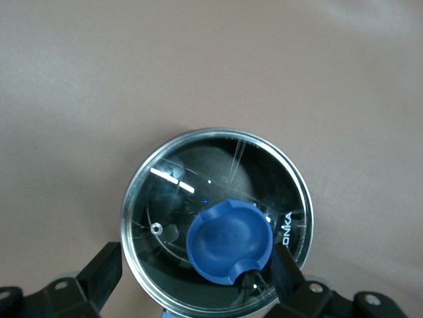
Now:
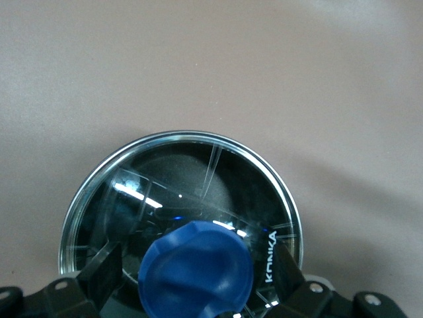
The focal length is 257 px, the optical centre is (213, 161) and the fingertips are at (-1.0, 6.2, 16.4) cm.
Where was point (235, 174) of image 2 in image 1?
[257, 165]
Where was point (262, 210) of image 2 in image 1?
[280, 195]
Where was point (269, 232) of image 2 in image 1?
[285, 214]
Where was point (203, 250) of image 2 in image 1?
[235, 221]
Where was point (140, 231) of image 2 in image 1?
[178, 208]
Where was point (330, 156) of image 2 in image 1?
[342, 151]
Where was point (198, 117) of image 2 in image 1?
[226, 114]
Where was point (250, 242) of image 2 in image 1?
[269, 219]
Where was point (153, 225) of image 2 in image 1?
[189, 204]
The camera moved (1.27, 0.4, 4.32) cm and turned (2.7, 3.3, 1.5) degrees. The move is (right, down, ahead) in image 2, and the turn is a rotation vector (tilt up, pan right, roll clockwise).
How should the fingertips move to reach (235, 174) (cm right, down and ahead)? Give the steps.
Match in image 1: (257, 165)
Lens distortion: small
Without the rotation = (257, 165) rotated by (-2.7, -3.3, -1.5) degrees = (242, 176)
Shift in x = 242 − 235 = 7 px, too small to triangulate
Depth ≈ 23.4 cm
Right of the camera = (x − centre x) × depth / focal length = (235 − 213) × 23.4 / 257 = 2.0 cm
Down from the camera = (y − centre y) × depth / focal length = (174 − 161) × 23.4 / 257 = 1.2 cm
Offset = (right, down, depth) − fingertips = (2.0, 1.2, 23.4) − (-1.0, 6.2, 16.4) = (3.0, -5.0, 7.0) cm
Is that point where the fingertips would close? no
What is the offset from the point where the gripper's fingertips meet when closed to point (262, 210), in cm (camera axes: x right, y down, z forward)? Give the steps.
Match in image 1: (280, 195)
Lens distortion: small
Without the rotation = (280, 195) rotated by (-2.7, -3.3, -1.5) degrees = (266, 205)
Shift in y = 205 − 210 = -5 px, too small to triangulate
Depth ≈ 21.8 cm
Right of the camera = (x − centre x) × depth / focal length = (262 − 213) × 21.8 / 257 = 4.2 cm
Down from the camera = (y − centre y) × depth / focal length = (210 − 161) × 21.8 / 257 = 4.2 cm
Offset = (right, down, depth) − fingertips = (4.2, 4.2, 21.8) − (-1.0, 6.2, 16.4) = (5.2, -2.0, 5.4) cm
Is that point where the fingertips would close? no
